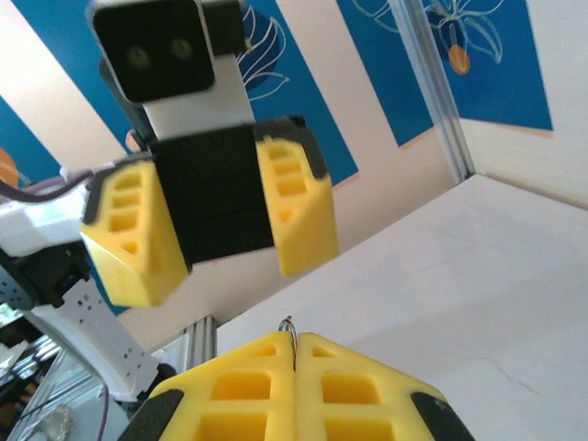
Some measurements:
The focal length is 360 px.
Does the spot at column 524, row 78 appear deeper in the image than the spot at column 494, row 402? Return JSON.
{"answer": true}
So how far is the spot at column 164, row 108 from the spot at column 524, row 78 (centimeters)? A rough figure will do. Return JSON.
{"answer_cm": 63}
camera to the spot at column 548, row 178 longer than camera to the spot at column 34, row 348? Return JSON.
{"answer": false}
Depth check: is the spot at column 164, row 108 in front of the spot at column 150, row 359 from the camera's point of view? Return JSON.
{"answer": true}
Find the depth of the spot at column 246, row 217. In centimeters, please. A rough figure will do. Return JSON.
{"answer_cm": 19}
